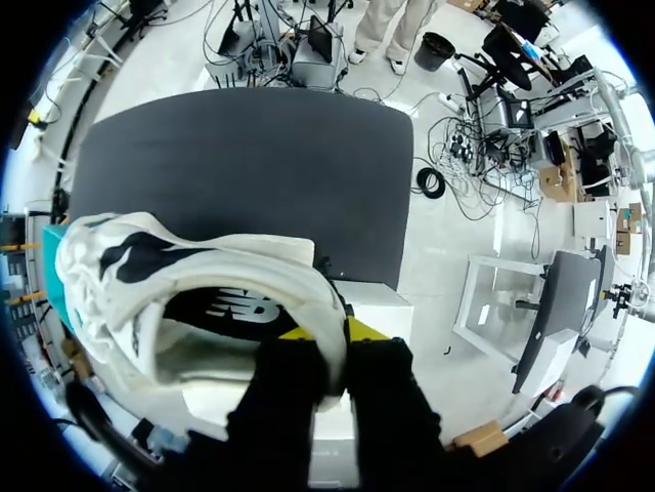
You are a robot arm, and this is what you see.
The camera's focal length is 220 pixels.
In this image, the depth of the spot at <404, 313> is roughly 0.28 meters.
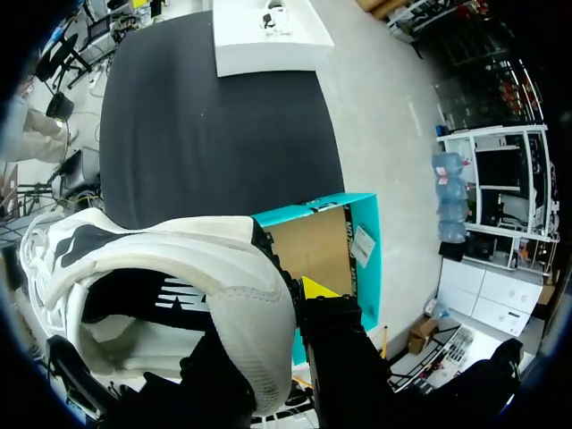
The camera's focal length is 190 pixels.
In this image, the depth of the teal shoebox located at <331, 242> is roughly 0.54 meters.
